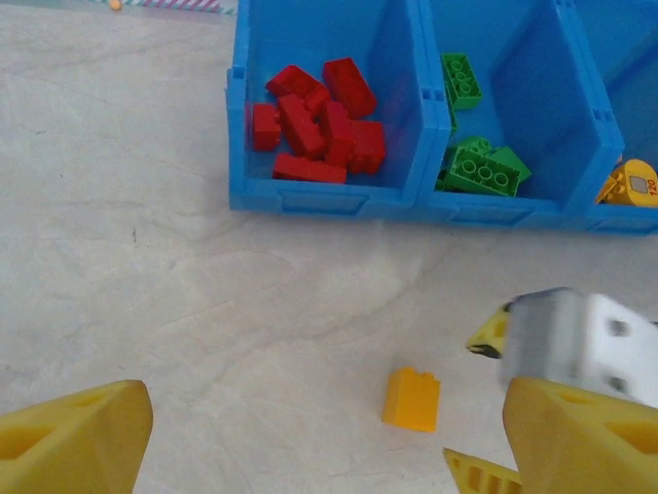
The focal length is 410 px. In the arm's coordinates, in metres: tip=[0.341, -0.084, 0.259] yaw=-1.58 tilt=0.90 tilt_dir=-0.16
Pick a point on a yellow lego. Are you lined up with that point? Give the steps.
Yellow lego: at (412, 395)
Spot straight below the gripper: (265, 425)
Offset right in the image ≈ 0.107 m
Offset up in the image ≈ 0.020 m
Image right, in the arm's axes = (cos(yaw), sin(yaw)) = (cos(-1.58), sin(-1.58)) = (-0.009, -1.000)
Image up, in the arm's axes = (-sin(yaw), cos(yaw)) = (1.000, -0.009)
Move = offset right × image right + offset up × image up = 0.107 × (-0.009, -1.000) + 0.020 × (1.000, -0.009) = (0.019, -0.107) m
Goal = tip + move = (0.341, -0.084) + (0.019, -0.107) = (0.360, -0.191) m
Distance to move = √(0.019² + (-0.107)²) = 0.109 m
Lined up (within 0.02 m)? 0.109 ≥ 0.02, so no
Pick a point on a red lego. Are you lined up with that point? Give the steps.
Red lego: at (345, 82)
Spot straight below the gripper: (265, 425)
Offset right in the image ≈ 0.062 m
Offset up in the image ≈ 0.321 m
Image right, in the arm's axes = (cos(yaw), sin(yaw)) = (cos(-1.58), sin(-1.58)) = (-0.009, -1.000)
Image up, in the arm's axes = (-sin(yaw), cos(yaw)) = (1.000, -0.009)
Move = offset right × image right + offset up × image up = 0.062 × (-0.009, -1.000) + 0.321 × (1.000, -0.009) = (0.320, -0.065) m
Goal = tip + move = (0.341, -0.084) + (0.320, -0.065) = (0.661, -0.149) m
Distance to move = √(0.320² + (-0.065)²) = 0.327 m
Lined up (within 0.02 m)? 0.327 ≥ 0.02, so no
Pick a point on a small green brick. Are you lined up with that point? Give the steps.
Small green brick: at (465, 92)
Spot straight below the gripper: (265, 425)
Offset right in the image ≈ 0.196 m
Offset up in the image ≈ 0.332 m
Image right, in the arm's axes = (cos(yaw), sin(yaw)) = (cos(-1.58), sin(-1.58)) = (-0.009, -1.000)
Image up, in the arm's axes = (-sin(yaw), cos(yaw)) = (1.000, -0.009)
Move = offset right × image right + offset up × image up = 0.196 × (-0.009, -1.000) + 0.332 × (1.000, -0.009) = (0.330, -0.199) m
Goal = tip + move = (0.341, -0.084) + (0.330, -0.199) = (0.671, -0.283) m
Distance to move = √(0.330² + (-0.199)²) = 0.385 m
Lined up (within 0.02 m)? 0.385 ≥ 0.02, so no
